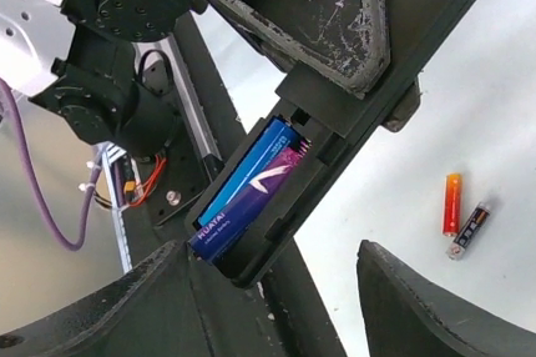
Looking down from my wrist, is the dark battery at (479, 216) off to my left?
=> No.
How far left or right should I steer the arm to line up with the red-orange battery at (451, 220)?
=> Right by 11.9 centimetres.
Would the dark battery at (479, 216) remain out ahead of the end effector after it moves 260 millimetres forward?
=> No.
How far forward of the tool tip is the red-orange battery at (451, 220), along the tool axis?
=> About 11.1 centimetres.
